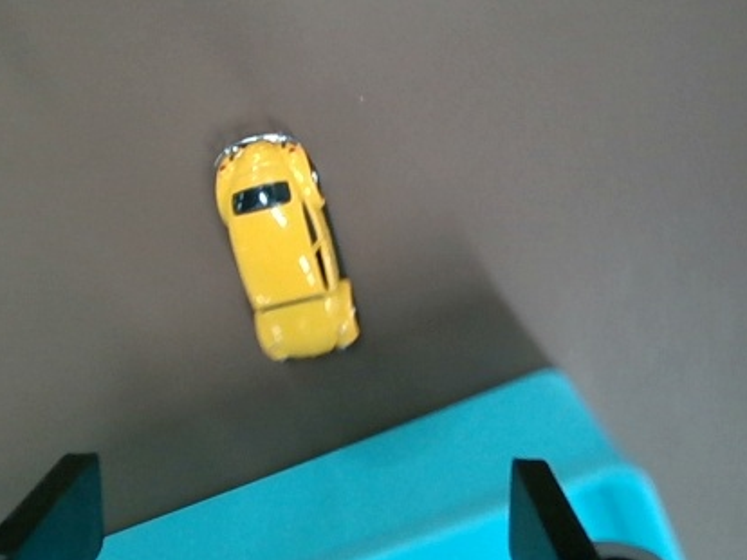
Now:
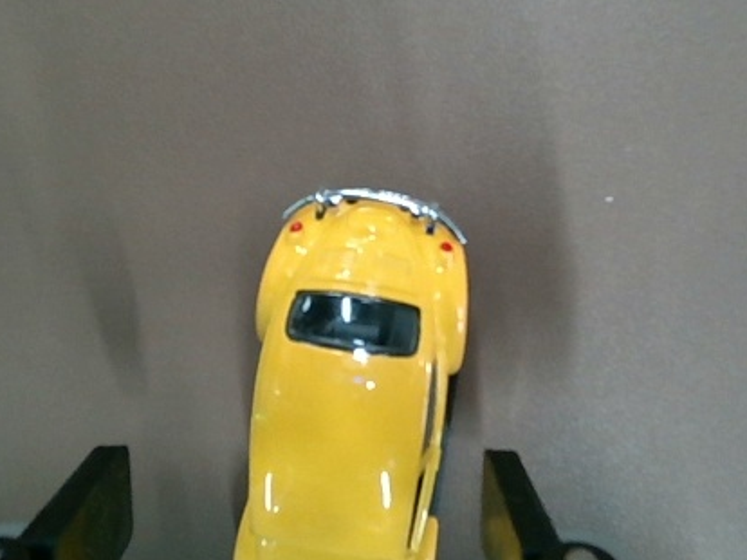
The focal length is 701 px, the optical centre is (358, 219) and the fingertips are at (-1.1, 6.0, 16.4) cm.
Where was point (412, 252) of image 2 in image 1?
[277, 158]
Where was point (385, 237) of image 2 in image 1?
[263, 156]
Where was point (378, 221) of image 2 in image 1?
[258, 151]
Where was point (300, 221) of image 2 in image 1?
[223, 164]
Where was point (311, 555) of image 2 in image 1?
[289, 313]
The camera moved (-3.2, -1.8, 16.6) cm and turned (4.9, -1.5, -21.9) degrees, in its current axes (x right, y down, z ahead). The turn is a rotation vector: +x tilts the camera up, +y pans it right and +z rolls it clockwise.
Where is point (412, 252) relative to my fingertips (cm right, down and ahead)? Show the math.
In image 1: (277, 158)
Lens distortion: small
Without the rotation = (277, 158) rotated by (-4.9, 1.5, 21.9) degrees = (313, 195)
Disparity in x = 313 - 412 = -99 px
Pixels from centre = 313 - 358 = -45 px
Depth = (focal length * move right - pixels from centre * move ahead) / disparity = (701 * (-3.2) - (-45) * 16.6) / (-99) = (-2243.2 - (-747)) / (-99) = -1496.2 / (-99) = 15.1 cm
Right of the camera = (x - centre x) * depth / focal length = (412 - 358) * 15.1 / 701 = 1.2 cm
Down from the camera = (y - centre y) * depth / focal length = (252 - 219) * 15.1 / 701 = 0.7 cm
From the fingertips = (right, down, depth) - fingertips = (1.2, 0.7, 15.1) - (-1.1, 6.0, 16.4) = (2.3, -5.3, -1.3) cm
Is that point where the fingertips would close? no
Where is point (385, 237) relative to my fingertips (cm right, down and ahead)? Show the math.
In image 1: (263, 156)
Lens distortion: small
Without the rotation = (263, 156) rotated by (-4.9, 1.5, 21.9) degrees = (300, 188)
Disparity in x = 300 - 385 = -85 px
Pixels from centre = 300 - 358 = -58 px
Depth = (focal length * move right - pixels from centre * move ahead) / disparity = (701 * (-3.2) - (-58) * 16.6) / (-85) = (-2243.2 - (-962.8)) / (-85) = -1280.4 / (-85) = 15.1 cm
Right of the camera = (x - centre x) * depth / focal length = (385 - 358) * 15.1 / 701 = 0.6 cm
Down from the camera = (y - centre y) * depth / focal length = (237 - 219) * 15.1 / 701 = 0.4 cm
From the fingertips = (right, down, depth) - fingertips = (0.6, 0.4, 15.1) - (-1.1, 6.0, 16.4) = (1.7, -5.6, -1.3) cm
Is that point where the fingertips would close? no
